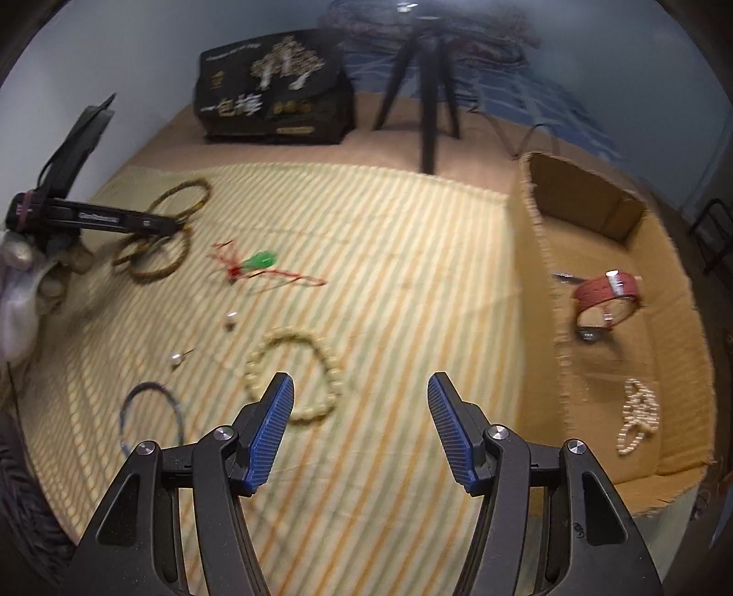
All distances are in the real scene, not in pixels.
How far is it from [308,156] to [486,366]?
28.5cm

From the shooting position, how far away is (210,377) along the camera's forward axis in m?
0.164

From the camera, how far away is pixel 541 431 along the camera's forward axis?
104mm

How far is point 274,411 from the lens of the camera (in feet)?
0.292

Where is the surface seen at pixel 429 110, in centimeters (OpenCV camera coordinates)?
(6.9, -19.6, 23.0)

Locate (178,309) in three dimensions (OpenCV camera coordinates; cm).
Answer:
(-14.5, 0.3, 19.1)

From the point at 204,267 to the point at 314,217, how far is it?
0.104m

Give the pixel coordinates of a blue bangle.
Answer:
[151,412]

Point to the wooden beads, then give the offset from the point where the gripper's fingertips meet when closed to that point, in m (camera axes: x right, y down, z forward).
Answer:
[155,256], offset (-0.204, -0.084, 0.092)

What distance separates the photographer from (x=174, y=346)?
175 mm

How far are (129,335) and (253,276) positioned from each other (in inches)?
5.07

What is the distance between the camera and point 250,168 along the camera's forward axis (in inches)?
10.95

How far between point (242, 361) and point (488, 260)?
0.630ft

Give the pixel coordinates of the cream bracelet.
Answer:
(293, 372)

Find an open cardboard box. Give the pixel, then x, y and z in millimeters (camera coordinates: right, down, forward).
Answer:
[541,256], at (99, -27, 130)

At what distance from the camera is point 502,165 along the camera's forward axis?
0.919ft

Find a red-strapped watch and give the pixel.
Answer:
[607,293]

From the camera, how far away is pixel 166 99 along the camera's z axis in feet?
1.239

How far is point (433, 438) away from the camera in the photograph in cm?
14.2

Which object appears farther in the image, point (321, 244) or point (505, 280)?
point (321, 244)

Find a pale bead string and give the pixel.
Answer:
(639, 412)

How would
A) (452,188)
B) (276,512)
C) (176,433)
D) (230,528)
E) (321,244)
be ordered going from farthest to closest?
(452,188)
(321,244)
(176,433)
(276,512)
(230,528)

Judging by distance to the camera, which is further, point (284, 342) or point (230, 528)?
point (284, 342)
